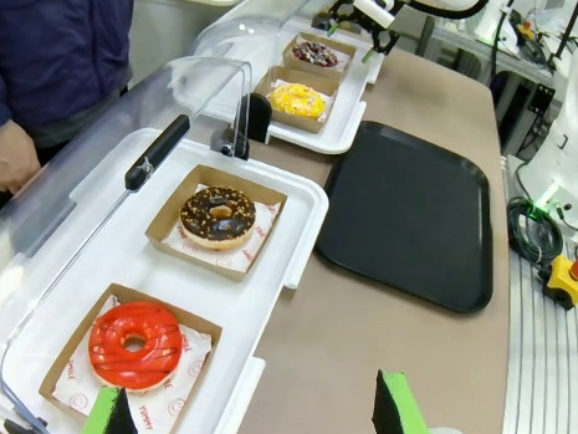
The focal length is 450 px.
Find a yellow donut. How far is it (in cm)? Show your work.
Location: (292, 98)
Opposite edges: (271, 95), (324, 103)
Apparent span = √((324 - 271)² + (103 - 95)²) = 54 px
Real span ≈ 9.0 cm
Depth = focal length × real span / apparent span = 450 × 9.0 / 54 = 75.0 cm
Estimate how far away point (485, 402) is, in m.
0.45
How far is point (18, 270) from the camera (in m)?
0.34
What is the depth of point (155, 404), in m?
0.42
